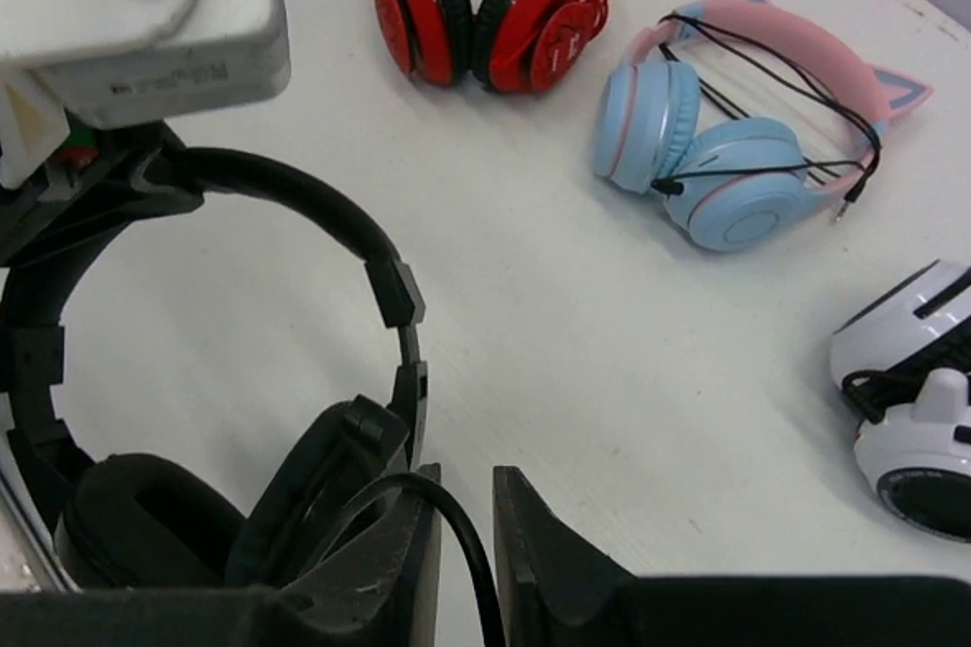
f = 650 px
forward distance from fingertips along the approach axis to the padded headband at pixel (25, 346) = 3 in.
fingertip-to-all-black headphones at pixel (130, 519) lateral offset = Left by 5 in.
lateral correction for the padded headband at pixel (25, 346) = Left by 7 in.
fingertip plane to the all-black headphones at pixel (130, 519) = 1 in.
